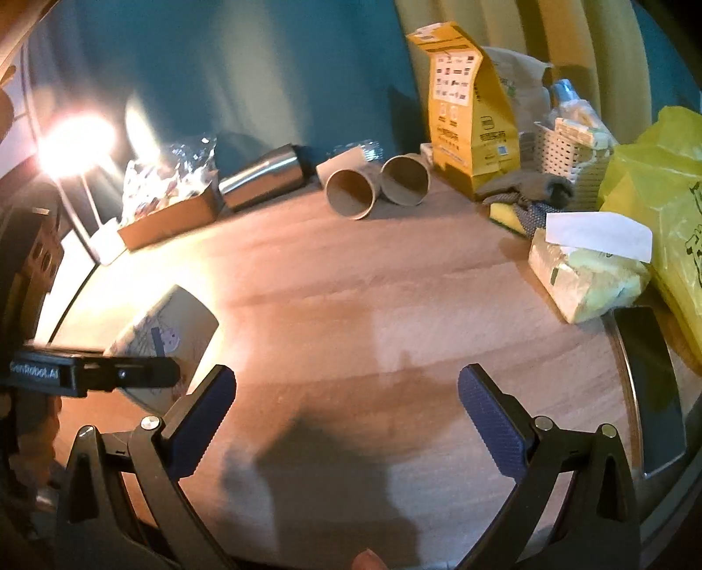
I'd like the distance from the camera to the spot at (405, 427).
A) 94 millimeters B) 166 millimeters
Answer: B) 166 millimeters
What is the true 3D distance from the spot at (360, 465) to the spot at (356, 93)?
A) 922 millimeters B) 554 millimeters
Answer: B) 554 millimeters
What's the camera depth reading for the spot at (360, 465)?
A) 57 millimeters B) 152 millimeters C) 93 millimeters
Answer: B) 152 millimeters
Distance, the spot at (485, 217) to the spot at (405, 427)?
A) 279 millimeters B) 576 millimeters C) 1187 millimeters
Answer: A) 279 millimeters
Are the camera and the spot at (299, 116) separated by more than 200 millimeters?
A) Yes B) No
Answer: A) Yes
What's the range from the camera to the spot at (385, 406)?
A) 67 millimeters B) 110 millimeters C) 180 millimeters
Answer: C) 180 millimeters
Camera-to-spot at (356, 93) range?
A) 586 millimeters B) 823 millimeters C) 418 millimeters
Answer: C) 418 millimeters
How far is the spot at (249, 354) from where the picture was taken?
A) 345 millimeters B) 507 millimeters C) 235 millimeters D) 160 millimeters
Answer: C) 235 millimeters
